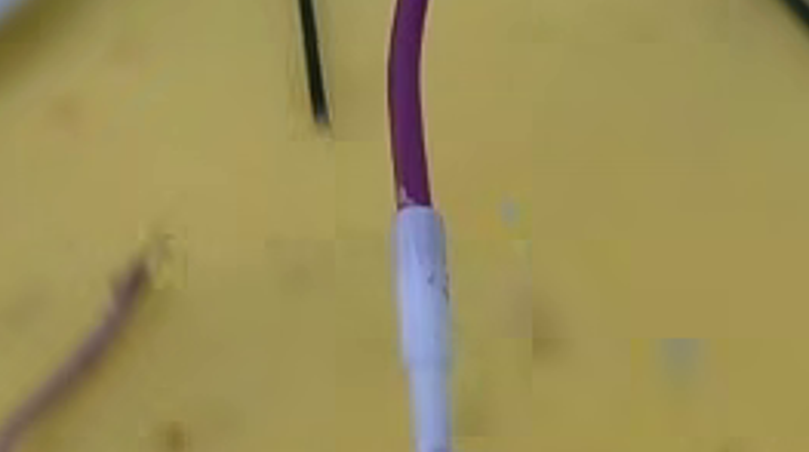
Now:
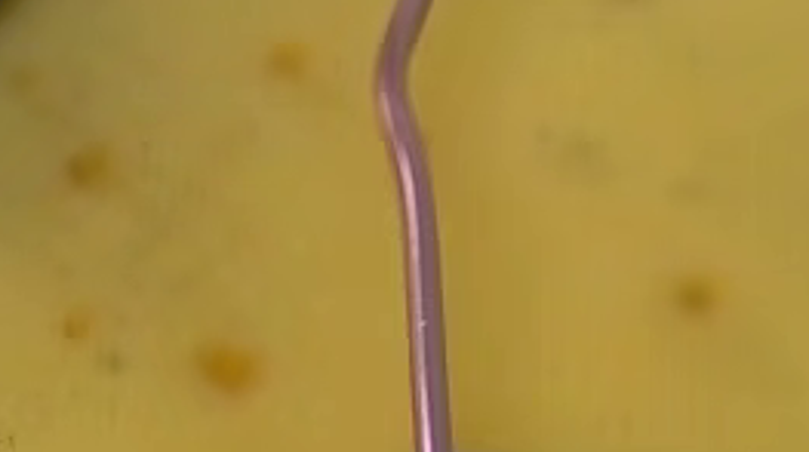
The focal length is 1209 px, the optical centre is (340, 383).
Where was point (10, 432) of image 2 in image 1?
out of view
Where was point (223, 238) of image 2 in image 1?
out of view
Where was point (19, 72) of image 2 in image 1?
out of view
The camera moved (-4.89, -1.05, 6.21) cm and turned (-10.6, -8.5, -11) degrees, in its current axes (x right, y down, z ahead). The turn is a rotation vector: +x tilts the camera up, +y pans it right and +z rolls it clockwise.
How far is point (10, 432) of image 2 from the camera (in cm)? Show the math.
Same point in image 1: out of view, so can't triangulate
Estimated depth ≈ 12.1 cm
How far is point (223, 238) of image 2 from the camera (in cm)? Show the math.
Same point in image 1: out of view, so can't triangulate
Estimated depth ≈ 12.8 cm
